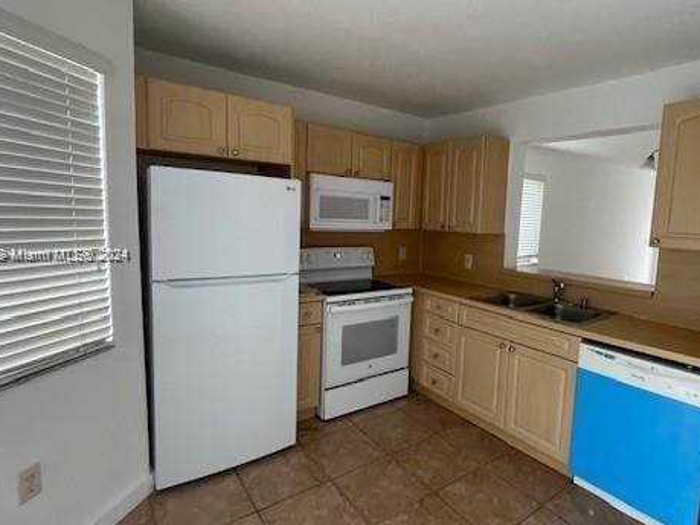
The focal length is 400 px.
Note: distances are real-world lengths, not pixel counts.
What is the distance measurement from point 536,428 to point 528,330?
1.99 feet

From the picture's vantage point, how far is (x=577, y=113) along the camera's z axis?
2.67 metres

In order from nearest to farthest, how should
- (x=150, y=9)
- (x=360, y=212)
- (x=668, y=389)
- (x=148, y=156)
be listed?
(x=668, y=389)
(x=150, y=9)
(x=148, y=156)
(x=360, y=212)

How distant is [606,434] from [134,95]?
9.78 ft

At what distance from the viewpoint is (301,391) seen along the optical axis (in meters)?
2.89

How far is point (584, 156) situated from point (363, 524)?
198 inches

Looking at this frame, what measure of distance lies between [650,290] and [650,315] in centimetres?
15

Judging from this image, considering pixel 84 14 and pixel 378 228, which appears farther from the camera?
pixel 378 228

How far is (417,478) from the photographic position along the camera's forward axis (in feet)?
7.50

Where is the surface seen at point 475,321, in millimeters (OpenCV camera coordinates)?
(911, 418, 2740)

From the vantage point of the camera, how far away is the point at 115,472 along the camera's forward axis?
2090mm

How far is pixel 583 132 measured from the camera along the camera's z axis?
8.70 feet

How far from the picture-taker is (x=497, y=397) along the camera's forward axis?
8.50 ft

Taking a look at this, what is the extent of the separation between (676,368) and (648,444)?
16.2 inches

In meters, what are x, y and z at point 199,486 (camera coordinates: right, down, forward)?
(-0.80, 1.22, 2.34)

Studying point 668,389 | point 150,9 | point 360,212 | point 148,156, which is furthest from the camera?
point 360,212

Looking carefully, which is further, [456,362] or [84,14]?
[456,362]

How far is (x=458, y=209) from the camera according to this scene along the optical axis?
128 inches

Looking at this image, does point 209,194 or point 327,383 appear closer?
point 209,194

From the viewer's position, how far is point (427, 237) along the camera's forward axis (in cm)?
400

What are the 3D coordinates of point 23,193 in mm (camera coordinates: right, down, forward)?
(-1156, -254, 1625)

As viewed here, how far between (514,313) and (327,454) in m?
1.49

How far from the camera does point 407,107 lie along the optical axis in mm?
3629
